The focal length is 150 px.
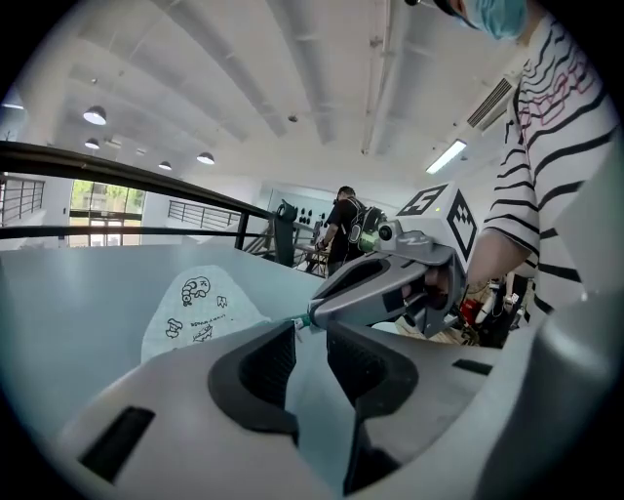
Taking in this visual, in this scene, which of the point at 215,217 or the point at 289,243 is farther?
the point at 215,217

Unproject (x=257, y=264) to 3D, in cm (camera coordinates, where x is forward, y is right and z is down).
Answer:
(58.5, -22.2, 5.6)

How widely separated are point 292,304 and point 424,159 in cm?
491.0

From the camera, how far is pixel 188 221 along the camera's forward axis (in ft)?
17.397

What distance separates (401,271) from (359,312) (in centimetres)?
5.3

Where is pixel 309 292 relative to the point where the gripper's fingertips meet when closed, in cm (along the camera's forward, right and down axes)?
(33.0, -1.5, 7.5)

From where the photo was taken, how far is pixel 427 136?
2308mm

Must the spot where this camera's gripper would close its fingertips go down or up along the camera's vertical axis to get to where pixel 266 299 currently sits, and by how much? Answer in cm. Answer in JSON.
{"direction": "down", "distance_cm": 6.4}

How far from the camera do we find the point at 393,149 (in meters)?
3.324

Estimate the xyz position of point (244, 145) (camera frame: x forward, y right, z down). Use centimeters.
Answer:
(455.1, -252.1, -389.9)

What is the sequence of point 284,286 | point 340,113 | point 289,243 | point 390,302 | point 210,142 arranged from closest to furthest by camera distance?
point 390,302, point 284,286, point 289,243, point 340,113, point 210,142

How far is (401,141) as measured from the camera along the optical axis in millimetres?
2881

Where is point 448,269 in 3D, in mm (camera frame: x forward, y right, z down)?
(110, 129, 18)

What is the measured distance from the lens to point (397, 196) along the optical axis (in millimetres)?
3831

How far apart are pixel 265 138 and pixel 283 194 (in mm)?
2324

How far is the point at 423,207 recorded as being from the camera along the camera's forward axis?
0.425ft

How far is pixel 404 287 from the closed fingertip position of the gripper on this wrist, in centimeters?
7.6

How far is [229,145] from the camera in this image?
462.5cm

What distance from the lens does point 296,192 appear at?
5769mm

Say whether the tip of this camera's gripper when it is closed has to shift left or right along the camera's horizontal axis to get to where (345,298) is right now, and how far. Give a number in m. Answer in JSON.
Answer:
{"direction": "right", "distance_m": 0.021}

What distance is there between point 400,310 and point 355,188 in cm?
455.0

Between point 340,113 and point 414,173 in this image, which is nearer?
point 340,113

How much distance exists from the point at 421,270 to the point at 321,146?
5.255 meters

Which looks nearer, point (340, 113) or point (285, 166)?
point (340, 113)

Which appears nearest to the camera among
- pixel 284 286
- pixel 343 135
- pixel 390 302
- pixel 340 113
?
pixel 390 302

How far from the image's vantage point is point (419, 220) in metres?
0.123

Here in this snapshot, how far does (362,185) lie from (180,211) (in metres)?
7.563
